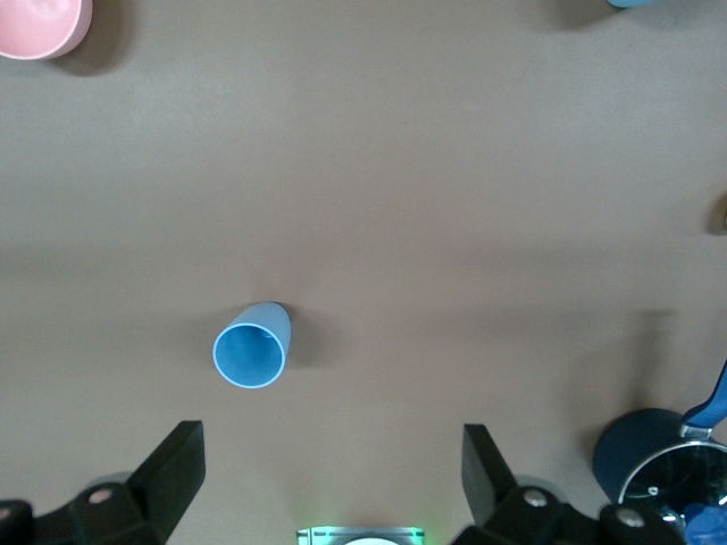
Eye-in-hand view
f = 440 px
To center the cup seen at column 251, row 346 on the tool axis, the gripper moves 128 mm left and 75 mm down.
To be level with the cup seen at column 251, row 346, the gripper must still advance 379 mm.
